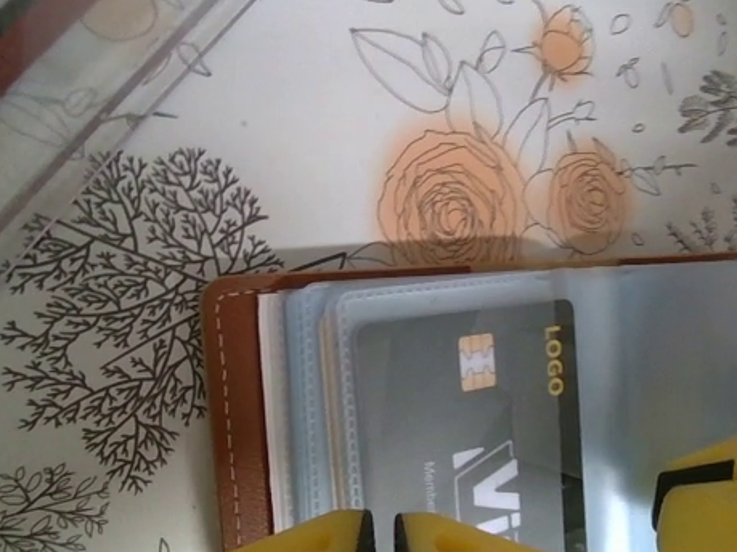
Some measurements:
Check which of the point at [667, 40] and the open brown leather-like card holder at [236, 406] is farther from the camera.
It would be the point at [667, 40].
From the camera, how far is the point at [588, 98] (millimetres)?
Roughly 161 millimetres.
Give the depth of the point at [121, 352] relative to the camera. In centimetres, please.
Estimated at 10.7 centimetres.
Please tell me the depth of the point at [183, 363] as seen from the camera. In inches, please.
About 4.4 inches from the camera.
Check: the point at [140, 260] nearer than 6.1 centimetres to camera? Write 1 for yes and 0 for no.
0
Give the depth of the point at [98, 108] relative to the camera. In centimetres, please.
I'd say 10.7 centimetres.
